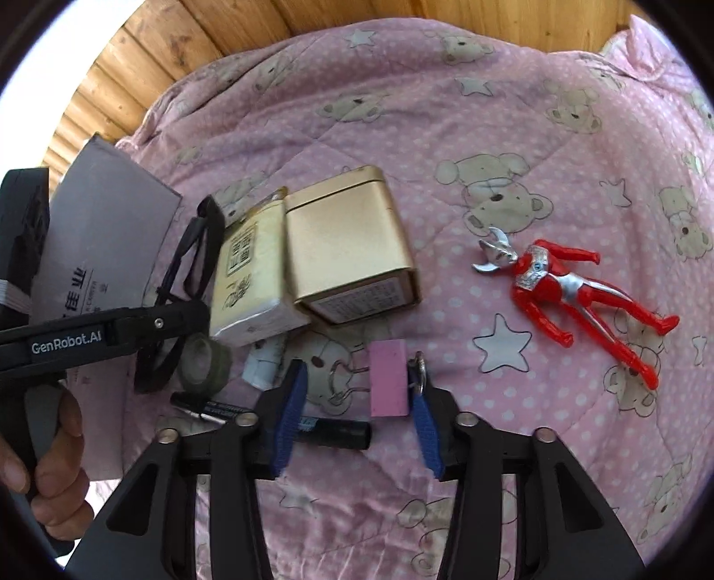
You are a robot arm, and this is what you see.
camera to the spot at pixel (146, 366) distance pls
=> 13.9 centimetres
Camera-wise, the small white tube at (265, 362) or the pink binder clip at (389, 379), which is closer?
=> the pink binder clip
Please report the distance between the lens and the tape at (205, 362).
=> 15.6 centimetres
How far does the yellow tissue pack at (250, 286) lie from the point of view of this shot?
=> 11.6 centimetres
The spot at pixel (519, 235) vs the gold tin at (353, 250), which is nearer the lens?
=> the gold tin at (353, 250)
